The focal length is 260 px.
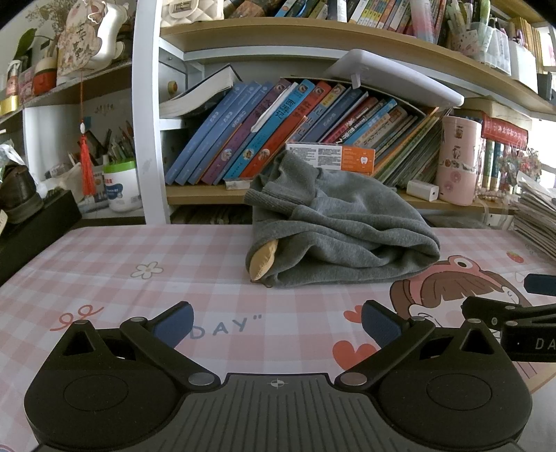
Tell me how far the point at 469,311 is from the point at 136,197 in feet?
1.709

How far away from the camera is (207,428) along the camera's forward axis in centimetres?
4.3

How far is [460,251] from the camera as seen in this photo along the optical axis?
12.24 inches

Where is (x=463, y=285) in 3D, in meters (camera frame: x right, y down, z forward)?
(0.209, 0.052, 0.236)

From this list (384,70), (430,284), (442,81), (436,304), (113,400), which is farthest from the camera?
(442,81)

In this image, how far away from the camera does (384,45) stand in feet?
1.053

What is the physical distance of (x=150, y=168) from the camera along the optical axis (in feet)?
1.156

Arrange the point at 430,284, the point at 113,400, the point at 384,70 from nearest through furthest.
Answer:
the point at 113,400 < the point at 430,284 < the point at 384,70

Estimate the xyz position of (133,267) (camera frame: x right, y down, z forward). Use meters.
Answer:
(-0.171, 0.033, 0.270)

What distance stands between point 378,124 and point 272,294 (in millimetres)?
359

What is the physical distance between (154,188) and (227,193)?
0.118m

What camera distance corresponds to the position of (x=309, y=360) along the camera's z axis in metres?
0.166

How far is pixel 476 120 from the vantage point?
1.373 feet

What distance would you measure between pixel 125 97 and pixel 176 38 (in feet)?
1.154

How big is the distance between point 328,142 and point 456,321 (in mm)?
343

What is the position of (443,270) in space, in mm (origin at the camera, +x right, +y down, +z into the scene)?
(200, 37, 267)

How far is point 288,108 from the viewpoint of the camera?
39.8 centimetres

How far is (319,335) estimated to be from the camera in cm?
18.8

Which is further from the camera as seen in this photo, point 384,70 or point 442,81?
point 442,81

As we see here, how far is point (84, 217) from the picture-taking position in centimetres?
43.4

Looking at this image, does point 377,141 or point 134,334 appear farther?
point 377,141

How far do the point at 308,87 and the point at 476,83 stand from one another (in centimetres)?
39.6

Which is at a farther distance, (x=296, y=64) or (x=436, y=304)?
(x=296, y=64)
